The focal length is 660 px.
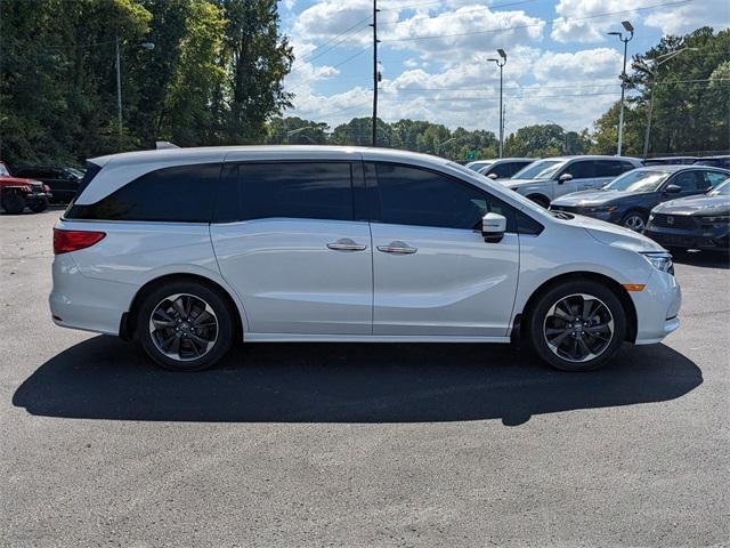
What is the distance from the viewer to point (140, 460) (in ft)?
12.3

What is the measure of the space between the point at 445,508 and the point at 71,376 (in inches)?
131

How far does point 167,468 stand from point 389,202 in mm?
2598

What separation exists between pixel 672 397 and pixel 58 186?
25.7 metres

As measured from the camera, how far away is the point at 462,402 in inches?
183

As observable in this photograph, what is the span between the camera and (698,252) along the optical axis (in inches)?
491

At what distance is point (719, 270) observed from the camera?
33.8ft

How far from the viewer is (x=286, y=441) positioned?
400 cm

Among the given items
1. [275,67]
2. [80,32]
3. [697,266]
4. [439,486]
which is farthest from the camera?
[275,67]

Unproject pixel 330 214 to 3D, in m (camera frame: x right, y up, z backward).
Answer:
(-0.27, 0.47, -5.18)

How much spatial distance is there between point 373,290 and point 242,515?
2.32 metres

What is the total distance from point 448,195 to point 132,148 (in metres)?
39.1

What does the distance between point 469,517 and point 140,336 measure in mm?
3131

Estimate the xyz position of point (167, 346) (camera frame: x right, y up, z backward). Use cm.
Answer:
(-157, -57, -523)

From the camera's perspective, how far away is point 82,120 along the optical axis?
3569cm

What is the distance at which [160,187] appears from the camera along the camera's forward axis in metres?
5.26

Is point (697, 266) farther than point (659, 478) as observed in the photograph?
Yes

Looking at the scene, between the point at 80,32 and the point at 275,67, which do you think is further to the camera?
the point at 275,67

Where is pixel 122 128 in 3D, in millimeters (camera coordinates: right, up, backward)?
(-13959, 8375, -37969)

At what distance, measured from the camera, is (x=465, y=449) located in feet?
12.8

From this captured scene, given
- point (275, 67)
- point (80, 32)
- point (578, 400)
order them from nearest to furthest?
point (578, 400)
point (80, 32)
point (275, 67)

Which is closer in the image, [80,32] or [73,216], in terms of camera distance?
[73,216]

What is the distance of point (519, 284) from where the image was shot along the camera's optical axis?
16.9 ft
